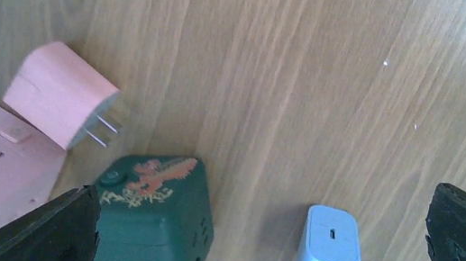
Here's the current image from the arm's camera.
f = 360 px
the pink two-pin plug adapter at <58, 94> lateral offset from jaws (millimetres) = 104 left
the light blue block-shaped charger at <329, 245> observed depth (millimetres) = 178
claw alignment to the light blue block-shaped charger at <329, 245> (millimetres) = 35 right; 79 down
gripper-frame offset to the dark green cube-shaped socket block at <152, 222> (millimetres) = 49 left; 55 down; 45 forward
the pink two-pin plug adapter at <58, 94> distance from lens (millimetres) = 179
